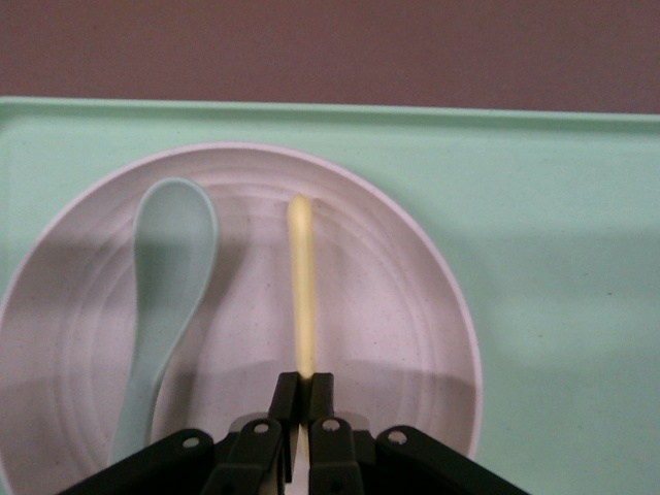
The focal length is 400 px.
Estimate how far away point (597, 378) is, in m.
0.180
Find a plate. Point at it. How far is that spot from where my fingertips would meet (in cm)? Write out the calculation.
Where the fingertips would meet: at (306, 394), depth: about 16.4 cm
Plate: at (397, 340), depth: about 18.0 cm
Forward = object depth - fingertip depth = 18.0 - 16.4 = 1.6 cm
Right of the fingertips: about 4.0 cm
Down from the fingertips: about -1.8 cm
Total distance = sqrt(forward^2 + right^2 + down^2) = sqrt(1.6^2 + 4.0^2 + (-1.8)^2) = 4.7 cm
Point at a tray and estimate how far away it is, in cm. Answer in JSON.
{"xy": [537, 205], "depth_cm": 18.1}
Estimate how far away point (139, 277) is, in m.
0.168
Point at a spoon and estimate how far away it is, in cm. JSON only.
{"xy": [175, 227], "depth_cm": 16.9}
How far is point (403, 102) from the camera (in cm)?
18.6
